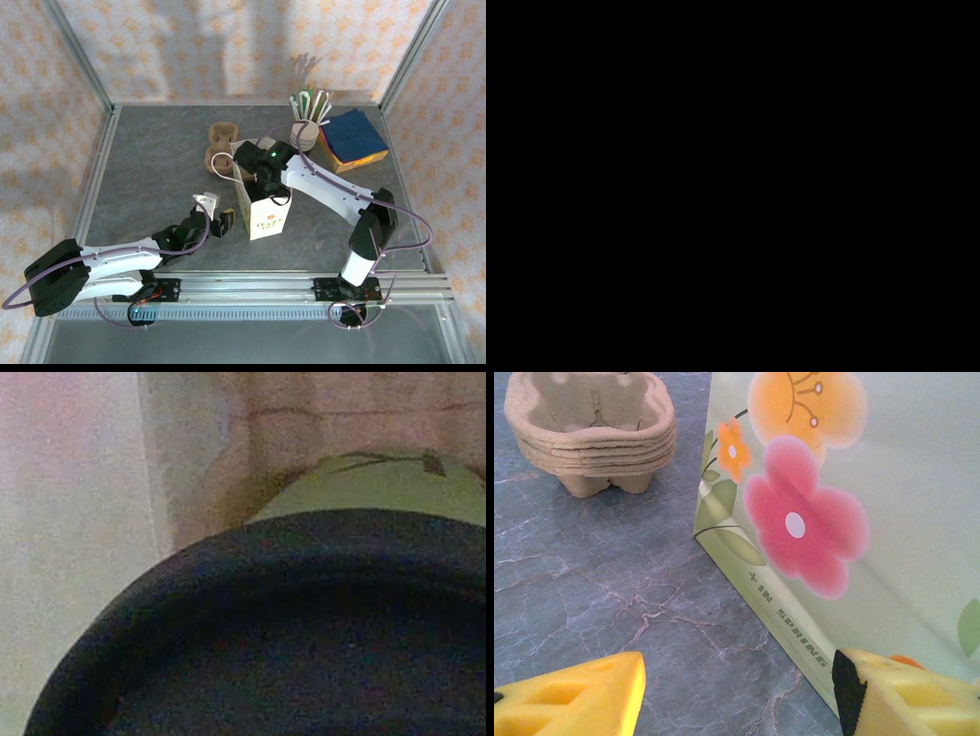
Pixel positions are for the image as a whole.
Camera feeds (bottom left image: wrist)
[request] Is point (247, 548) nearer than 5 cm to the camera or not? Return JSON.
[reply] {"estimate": false}
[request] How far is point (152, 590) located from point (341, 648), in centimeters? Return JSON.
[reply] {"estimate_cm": 2.4}
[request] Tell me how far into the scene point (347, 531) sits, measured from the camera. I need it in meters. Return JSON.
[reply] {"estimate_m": 0.082}
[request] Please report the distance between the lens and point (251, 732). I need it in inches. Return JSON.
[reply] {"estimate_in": 2.7}
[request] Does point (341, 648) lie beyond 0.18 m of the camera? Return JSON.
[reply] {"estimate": false}
